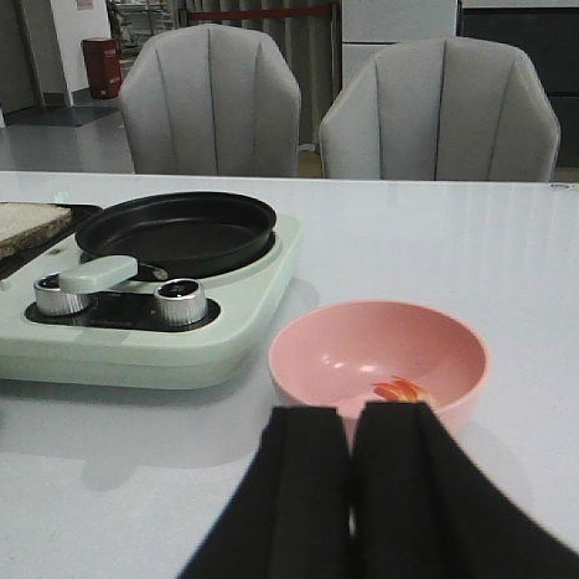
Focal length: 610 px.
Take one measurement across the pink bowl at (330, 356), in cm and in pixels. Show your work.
Actual size ≈ 12.7 cm
Edges: (271, 373), (486, 363)
Size in the image = √((486 − 271)² + (373 − 363)²) = 215 px
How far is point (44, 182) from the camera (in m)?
0.910
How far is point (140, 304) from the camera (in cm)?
42.2
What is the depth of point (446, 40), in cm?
130.3
